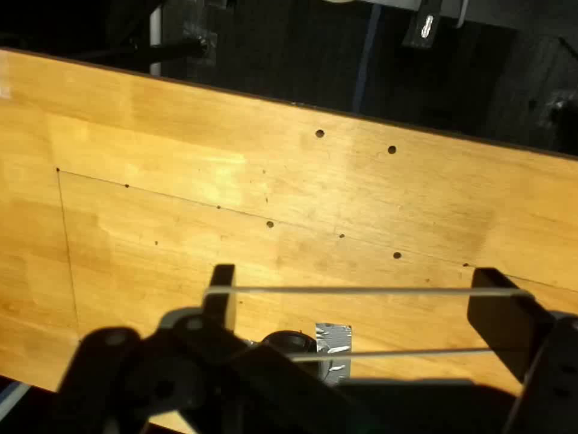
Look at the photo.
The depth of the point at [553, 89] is 1.275m.
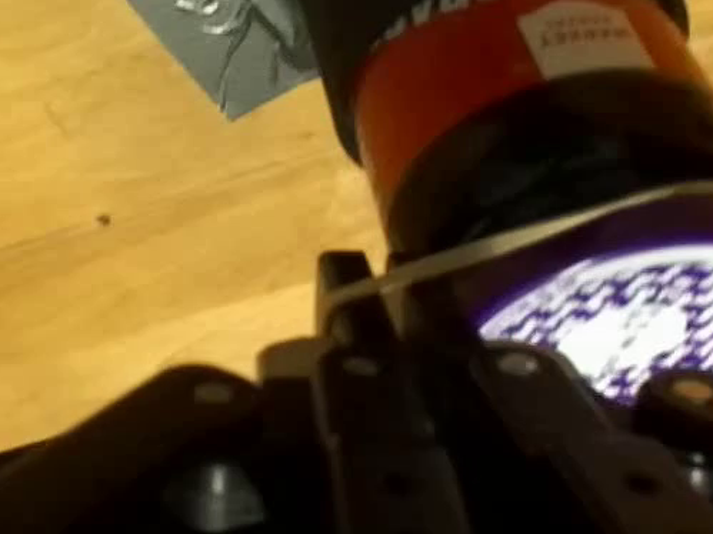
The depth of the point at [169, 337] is 0.459m.
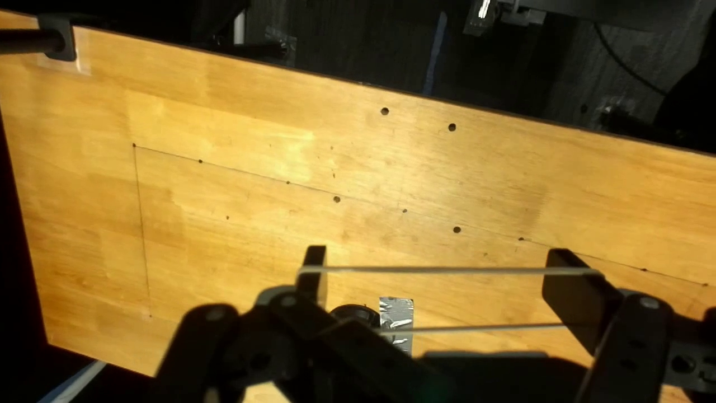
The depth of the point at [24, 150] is 0.635m.
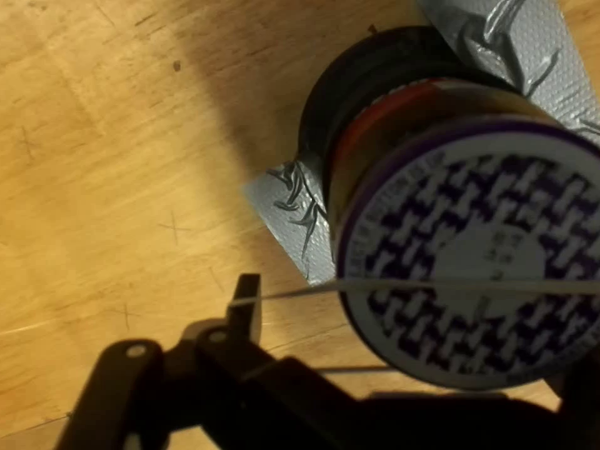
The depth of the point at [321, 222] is 0.246m.
